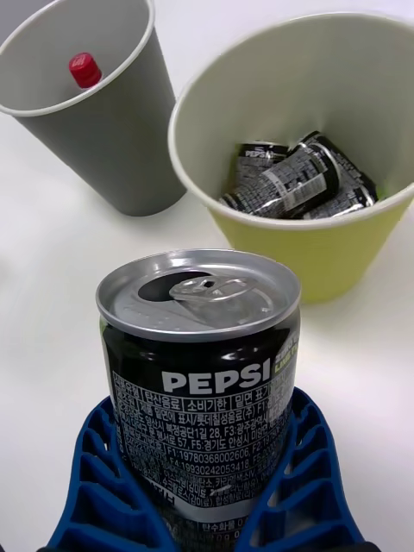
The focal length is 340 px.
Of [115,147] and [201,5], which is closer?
[115,147]

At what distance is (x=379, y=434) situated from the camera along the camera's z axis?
13.48 inches

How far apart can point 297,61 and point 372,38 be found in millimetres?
62

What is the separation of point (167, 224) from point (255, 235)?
0.997 ft

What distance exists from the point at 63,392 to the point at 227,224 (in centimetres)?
33.7

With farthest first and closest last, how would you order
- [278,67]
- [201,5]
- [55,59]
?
[201,5] → [55,59] → [278,67]

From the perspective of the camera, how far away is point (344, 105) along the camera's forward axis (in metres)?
0.328

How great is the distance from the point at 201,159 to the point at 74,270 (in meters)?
0.307

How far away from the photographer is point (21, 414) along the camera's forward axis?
17.33 inches

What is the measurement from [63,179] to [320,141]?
18.59 inches

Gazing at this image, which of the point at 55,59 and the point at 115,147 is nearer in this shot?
the point at 115,147

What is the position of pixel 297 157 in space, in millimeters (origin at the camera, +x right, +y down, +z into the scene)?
(85, -110, 305)

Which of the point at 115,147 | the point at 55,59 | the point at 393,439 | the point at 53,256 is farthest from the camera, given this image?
the point at 53,256

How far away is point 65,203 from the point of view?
0.597m

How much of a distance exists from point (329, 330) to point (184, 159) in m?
0.259

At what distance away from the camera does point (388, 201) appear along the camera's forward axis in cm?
19.6

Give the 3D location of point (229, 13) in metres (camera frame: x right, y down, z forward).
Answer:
(0.054, -0.542, 0.683)

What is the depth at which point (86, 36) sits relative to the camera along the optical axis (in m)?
0.424

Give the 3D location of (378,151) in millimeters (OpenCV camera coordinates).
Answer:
(172, -125, 330)

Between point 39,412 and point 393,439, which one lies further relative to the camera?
point 39,412

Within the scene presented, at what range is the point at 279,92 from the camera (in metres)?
0.333

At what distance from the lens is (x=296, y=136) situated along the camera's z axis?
0.375m

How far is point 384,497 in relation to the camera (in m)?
0.321
